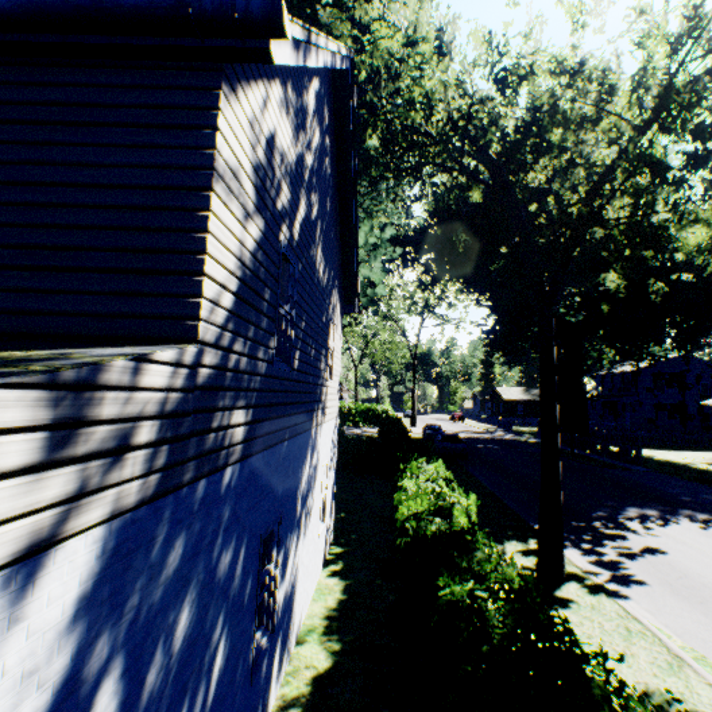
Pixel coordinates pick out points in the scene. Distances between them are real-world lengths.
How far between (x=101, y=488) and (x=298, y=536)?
228 inches

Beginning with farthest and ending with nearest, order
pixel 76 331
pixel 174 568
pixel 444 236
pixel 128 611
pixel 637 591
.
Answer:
pixel 444 236, pixel 637 591, pixel 76 331, pixel 174 568, pixel 128 611

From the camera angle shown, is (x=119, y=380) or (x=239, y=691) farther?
(x=239, y=691)

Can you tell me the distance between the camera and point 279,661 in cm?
642

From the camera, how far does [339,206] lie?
442 inches

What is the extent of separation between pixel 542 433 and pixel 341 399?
49536 millimetres

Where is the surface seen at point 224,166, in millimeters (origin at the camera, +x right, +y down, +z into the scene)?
(-1056, -1546, 3507)

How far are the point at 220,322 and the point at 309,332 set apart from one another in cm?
412

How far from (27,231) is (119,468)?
2218 millimetres

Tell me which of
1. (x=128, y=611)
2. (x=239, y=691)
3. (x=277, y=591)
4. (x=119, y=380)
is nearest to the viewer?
(x=119, y=380)

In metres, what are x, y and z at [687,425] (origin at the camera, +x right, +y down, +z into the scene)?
(37.75, 7.83, 47.25)

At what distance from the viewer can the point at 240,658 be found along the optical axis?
457 centimetres

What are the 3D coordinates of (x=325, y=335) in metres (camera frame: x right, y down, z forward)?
(-0.65, -0.49, 9.75)

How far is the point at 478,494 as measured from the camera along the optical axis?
61.5 feet

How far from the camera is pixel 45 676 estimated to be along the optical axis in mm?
1919

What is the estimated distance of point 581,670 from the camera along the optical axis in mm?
3552

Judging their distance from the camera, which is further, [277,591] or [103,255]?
[277,591]

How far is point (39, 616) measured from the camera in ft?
6.13

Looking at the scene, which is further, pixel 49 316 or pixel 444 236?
pixel 444 236

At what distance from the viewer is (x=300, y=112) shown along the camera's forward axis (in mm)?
6178

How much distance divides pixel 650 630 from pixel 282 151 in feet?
33.3

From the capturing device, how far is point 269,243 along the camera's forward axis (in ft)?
16.0

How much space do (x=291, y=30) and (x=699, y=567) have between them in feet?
48.4
